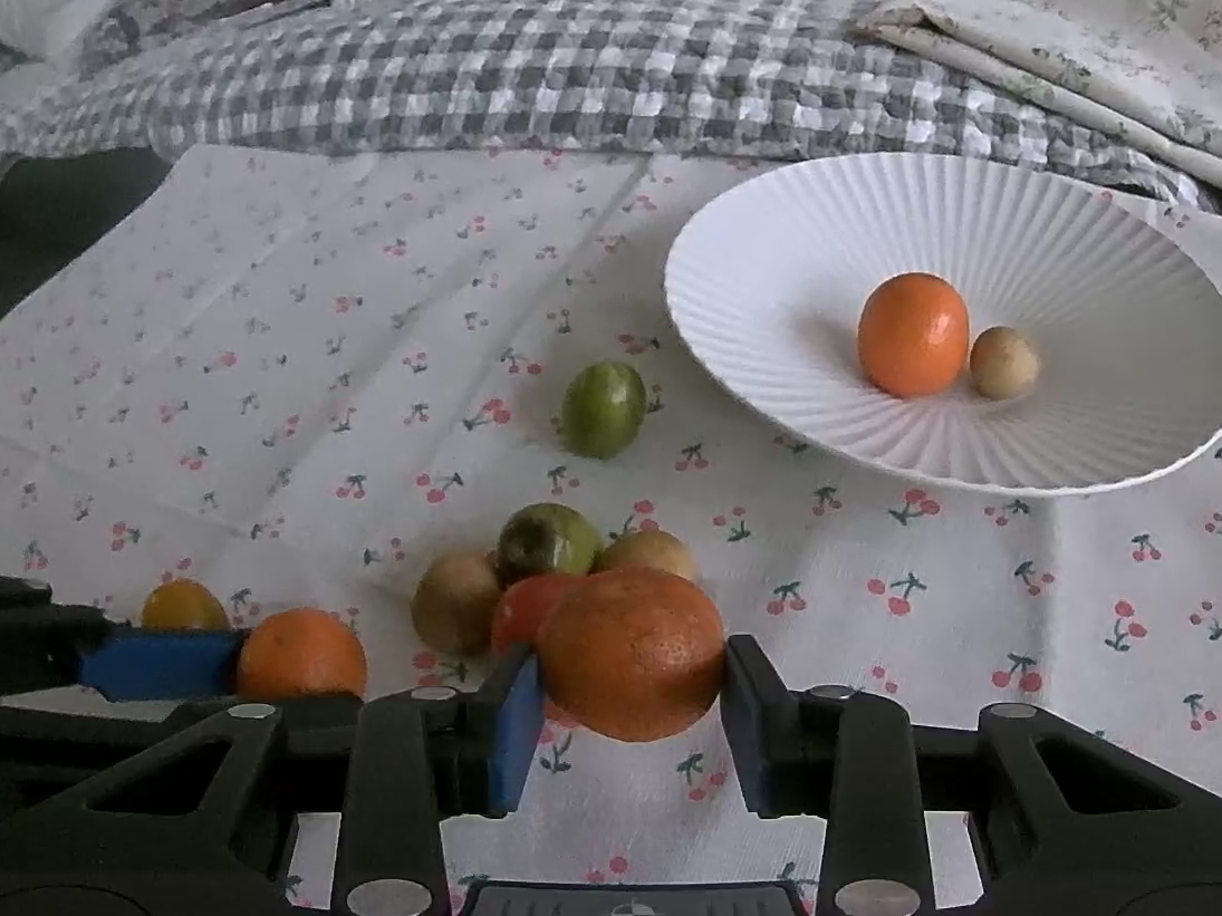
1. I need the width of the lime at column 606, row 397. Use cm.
2.7 cm.
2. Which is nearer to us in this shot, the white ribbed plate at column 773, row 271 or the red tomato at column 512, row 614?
The red tomato.
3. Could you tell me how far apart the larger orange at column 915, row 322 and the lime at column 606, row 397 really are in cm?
10.6 cm.
